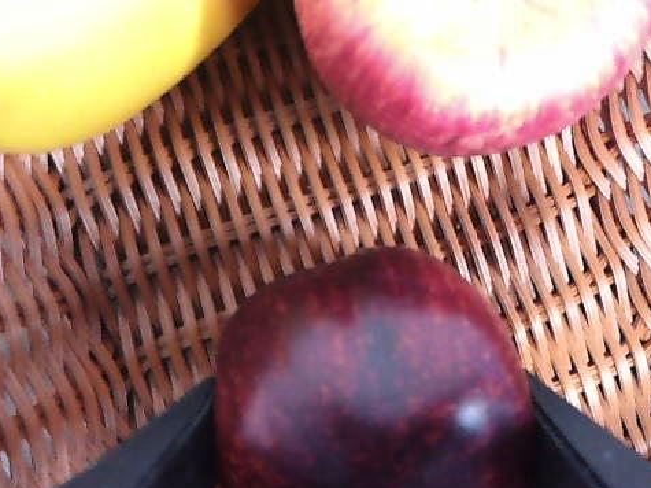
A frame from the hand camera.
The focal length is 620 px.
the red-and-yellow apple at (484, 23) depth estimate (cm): 9.9
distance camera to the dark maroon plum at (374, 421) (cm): 9.1
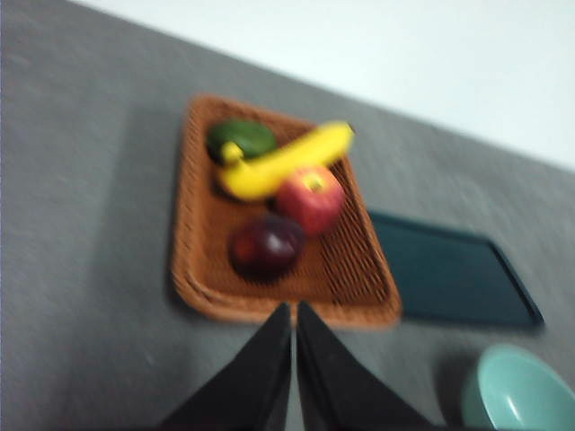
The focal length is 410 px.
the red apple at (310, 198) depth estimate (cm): 39.5
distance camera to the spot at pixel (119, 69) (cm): 54.1
